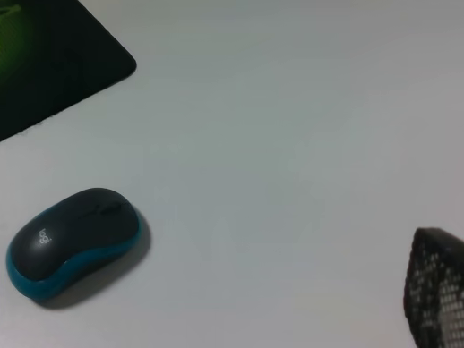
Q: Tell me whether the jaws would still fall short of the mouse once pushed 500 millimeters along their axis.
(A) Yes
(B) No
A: (B)
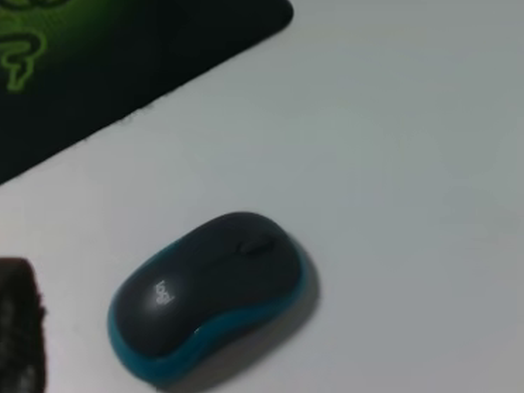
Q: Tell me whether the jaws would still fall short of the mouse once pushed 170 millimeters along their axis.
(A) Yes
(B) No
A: (A)
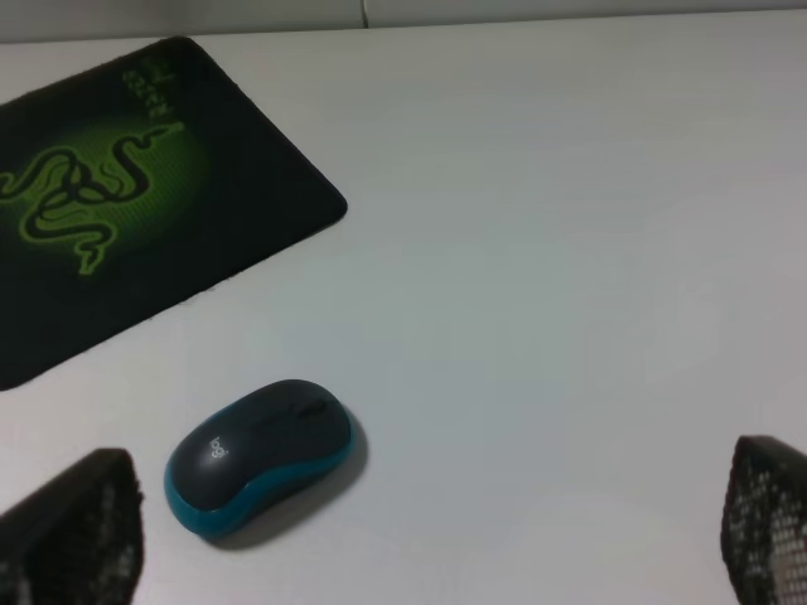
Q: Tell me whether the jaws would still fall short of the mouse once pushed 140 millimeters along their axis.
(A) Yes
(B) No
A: (A)
